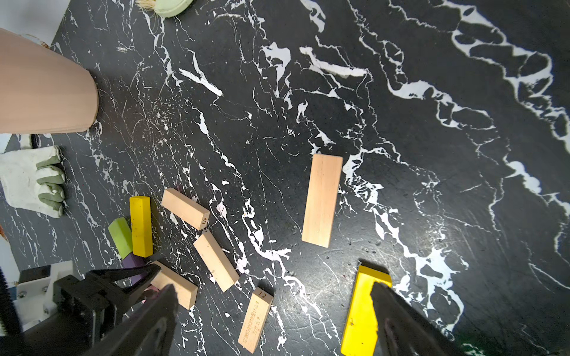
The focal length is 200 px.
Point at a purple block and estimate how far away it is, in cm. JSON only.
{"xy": [131, 257], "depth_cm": 33.2}
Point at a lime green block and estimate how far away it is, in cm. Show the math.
Position in the image: (119, 230)
Edges: (114, 220), (130, 253)
Size in the image = √((130 - 114)² + (253 - 220)²) = 37 px
Physical size ≈ 5.9 cm
Distance = focal length × physical size / size in the image = 200 × 5.9 / 37 = 31.9 cm
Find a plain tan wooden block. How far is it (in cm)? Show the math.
Position in the image: (327, 165)
Edges: (315, 244), (328, 155)
Size in the image = √((328 - 315)² + (244 - 155)²) = 90 px
Physical size ≈ 8.9 cm
Distance = focal length × physical size / size in the image = 200 × 8.9 / 90 = 19.8 cm
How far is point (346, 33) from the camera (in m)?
0.197
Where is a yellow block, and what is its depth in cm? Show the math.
Position in the image: (141, 227)
Edges: (139, 196), (143, 257)
Size in the image = √((143 - 139)² + (257 - 196)²) = 61 px
Physical size ≈ 9.2 cm
Distance = focal length × physical size / size in the image = 200 × 9.2 / 61 = 30.2 cm
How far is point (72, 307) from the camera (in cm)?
19.8
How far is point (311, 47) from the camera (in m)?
0.211
